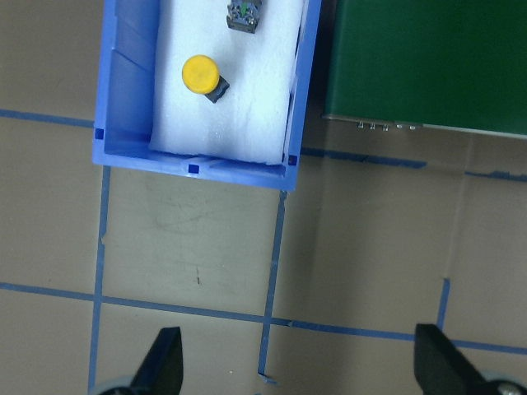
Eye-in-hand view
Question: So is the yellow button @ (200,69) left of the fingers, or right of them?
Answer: left

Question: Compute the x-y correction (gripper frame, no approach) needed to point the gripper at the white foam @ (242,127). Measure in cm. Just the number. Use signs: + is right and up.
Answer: [-4.4, 10.9]

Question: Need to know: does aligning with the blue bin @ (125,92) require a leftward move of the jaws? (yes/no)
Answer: Yes.

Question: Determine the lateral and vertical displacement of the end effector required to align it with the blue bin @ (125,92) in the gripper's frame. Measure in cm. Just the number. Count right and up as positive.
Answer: [-16.3, 14.2]

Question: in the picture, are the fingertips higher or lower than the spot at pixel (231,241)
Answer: Lower.

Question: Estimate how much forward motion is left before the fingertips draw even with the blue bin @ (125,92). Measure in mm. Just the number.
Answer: 262

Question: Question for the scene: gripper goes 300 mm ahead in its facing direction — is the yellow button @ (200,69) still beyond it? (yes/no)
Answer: No.

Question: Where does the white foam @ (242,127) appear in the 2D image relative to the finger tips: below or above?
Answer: Above.

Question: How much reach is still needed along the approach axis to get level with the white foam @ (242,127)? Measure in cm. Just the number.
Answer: 32.9

